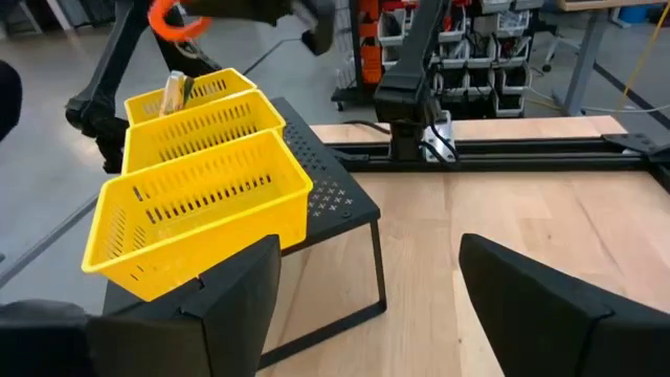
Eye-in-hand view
### Estimate depth: the surface at (560, 76).
2.69 m

### What's the camera's distance to the surface at (178, 248)?
0.22 m

### please estimate depth for the surface at (31, 199)
2.26 m

### Depth-wise, the surface at (308, 85) or the surface at (248, 281): which comes first?
The surface at (248, 281)

